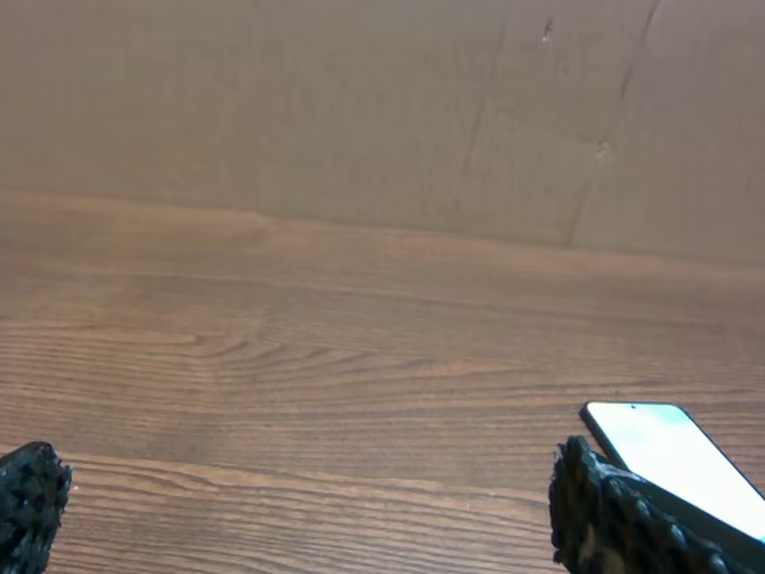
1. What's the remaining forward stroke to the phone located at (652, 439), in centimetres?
19.2 centimeters
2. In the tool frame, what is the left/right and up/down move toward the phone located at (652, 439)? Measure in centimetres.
right by 22.5 centimeters, down by 16.8 centimeters
